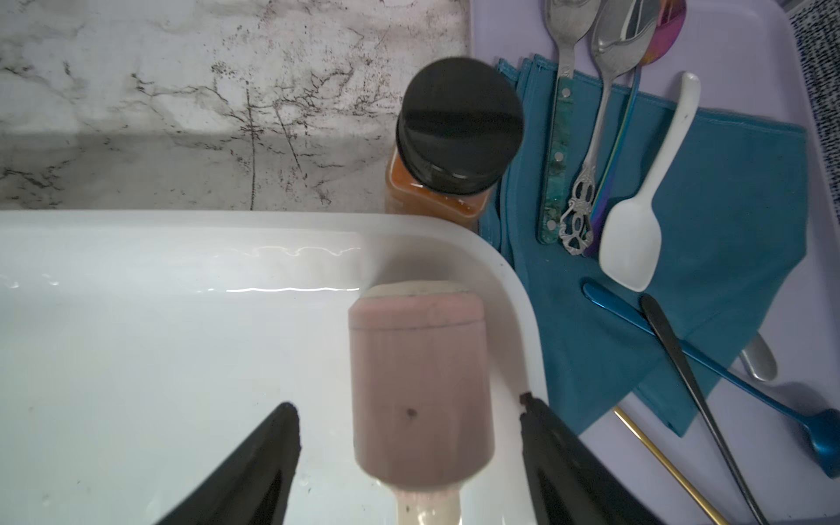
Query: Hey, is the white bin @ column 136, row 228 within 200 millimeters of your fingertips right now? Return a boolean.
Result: True
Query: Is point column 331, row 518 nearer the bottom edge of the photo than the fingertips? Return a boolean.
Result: True
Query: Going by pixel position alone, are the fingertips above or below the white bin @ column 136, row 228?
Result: Below
